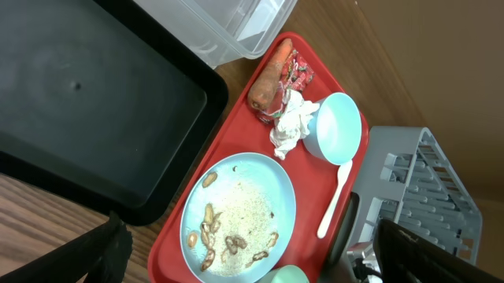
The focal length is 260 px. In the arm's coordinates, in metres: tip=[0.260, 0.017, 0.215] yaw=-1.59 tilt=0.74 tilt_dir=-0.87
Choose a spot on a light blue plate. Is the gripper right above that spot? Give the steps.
Light blue plate: pixel (235, 208)
Going straight down, the gripper lands at: (135, 171)
Gap right in the image ≈ 0.128 m
Gap up in the image ≈ -0.057 m
Image right, in the arm's axes = (cos(yaw), sin(yaw)) = (cos(-1.59), sin(-1.59)) = (-0.019, -1.000)
Image up, in the arm's axes = (-sin(yaw), cos(yaw)) = (1.000, -0.019)
Move = gap right × image right + gap up × image up = 0.128 × (-0.019, -1.000) + (-0.057) × (1.000, -0.019) = (-0.059, -0.127) m
Target = tip + move = (0.260, 0.017) + (-0.059, -0.127) = (0.201, -0.110) m
Distance to move = √((-0.059)² + (-0.127)²) = 0.140 m
Lined up (within 0.02 m)? 0.140 ≥ 0.02, so no
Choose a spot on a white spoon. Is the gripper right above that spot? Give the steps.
White spoon: pixel (335, 200)
Going straight down, the gripper lands at: (135, 171)
Gap right in the image ≈ 0.342 m
Gap up in the image ≈ -0.070 m
Image right, in the arm's axes = (cos(yaw), sin(yaw)) = (cos(-1.59), sin(-1.59)) = (-0.019, -1.000)
Image up, in the arm's axes = (-sin(yaw), cos(yaw)) = (1.000, -0.019)
Move = gap right × image right + gap up × image up = 0.342 × (-0.019, -1.000) + (-0.070) × (1.000, -0.019) = (-0.076, -0.341) m
Target = tip + move = (0.260, 0.017) + (-0.076, -0.341) = (0.184, -0.324) m
Distance to move = √((-0.076)² + (-0.341)²) = 0.349 m
Lined up (within 0.02 m)? 0.349 ≥ 0.02, so no
